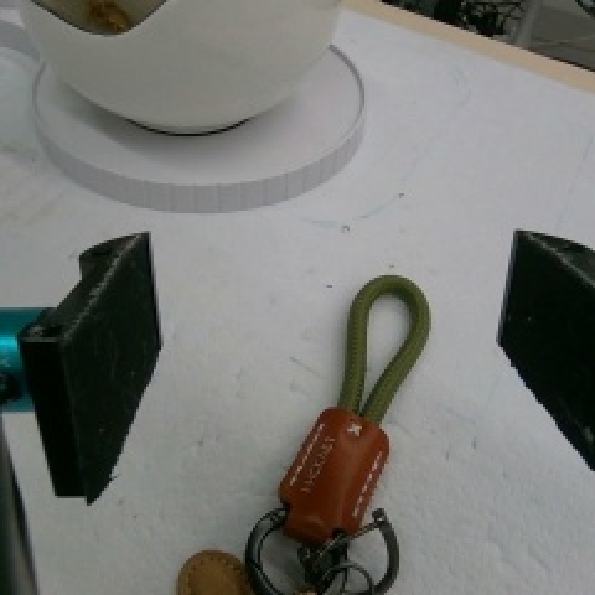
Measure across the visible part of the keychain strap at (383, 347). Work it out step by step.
Actual size ≈ 2.5 cm
Edges: (348, 330), (414, 363)
Size in pixels = √((414 − 348)² + (363 − 330)²) = 74 px
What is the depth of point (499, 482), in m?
0.164
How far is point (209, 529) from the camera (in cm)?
15.0
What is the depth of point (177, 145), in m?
0.239
